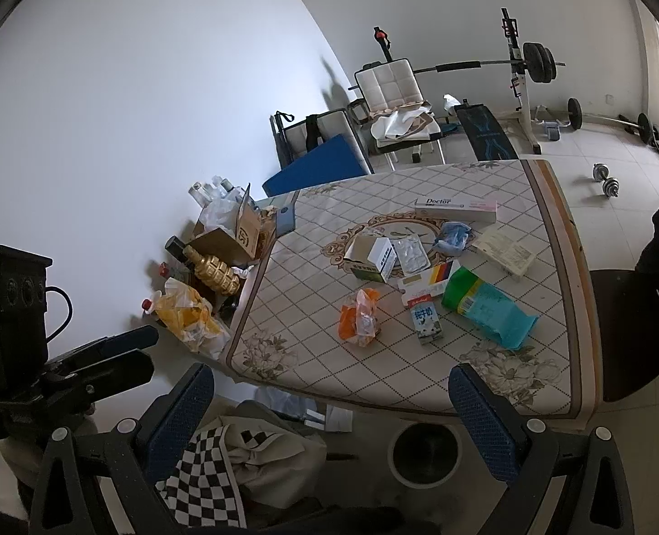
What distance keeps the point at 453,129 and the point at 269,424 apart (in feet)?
7.987

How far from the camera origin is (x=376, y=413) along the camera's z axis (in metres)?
0.497

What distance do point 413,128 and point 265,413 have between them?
165.3 cm

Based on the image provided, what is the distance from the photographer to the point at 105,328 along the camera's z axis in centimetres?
61.7

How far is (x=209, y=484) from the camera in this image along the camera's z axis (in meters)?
0.577

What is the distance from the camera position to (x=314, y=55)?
167.7 centimetres

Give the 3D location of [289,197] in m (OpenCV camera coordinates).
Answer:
(-0.148, -0.261, 1.015)

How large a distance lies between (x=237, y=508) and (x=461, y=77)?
2906 millimetres

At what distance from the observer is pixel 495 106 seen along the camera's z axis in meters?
1.820

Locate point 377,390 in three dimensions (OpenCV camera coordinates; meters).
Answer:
(0.086, 0.222, 0.466)

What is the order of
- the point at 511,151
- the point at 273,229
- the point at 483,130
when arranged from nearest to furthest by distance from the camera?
the point at 273,229 < the point at 511,151 < the point at 483,130

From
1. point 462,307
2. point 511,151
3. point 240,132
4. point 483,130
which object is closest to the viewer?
point 462,307

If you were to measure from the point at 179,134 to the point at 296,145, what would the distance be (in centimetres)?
63.1

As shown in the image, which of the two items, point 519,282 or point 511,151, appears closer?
point 519,282

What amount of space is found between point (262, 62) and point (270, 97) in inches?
9.65

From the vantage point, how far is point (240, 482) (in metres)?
0.631

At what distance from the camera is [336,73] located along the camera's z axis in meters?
1.962

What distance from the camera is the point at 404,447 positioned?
0.775 meters

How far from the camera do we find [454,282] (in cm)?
47.8

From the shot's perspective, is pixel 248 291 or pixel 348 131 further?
pixel 348 131

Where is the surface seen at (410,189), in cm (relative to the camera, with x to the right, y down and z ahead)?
(22.9, -22.4, 75.1)

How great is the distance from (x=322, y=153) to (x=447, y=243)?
2.820 ft

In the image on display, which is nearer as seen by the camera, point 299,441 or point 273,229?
point 299,441
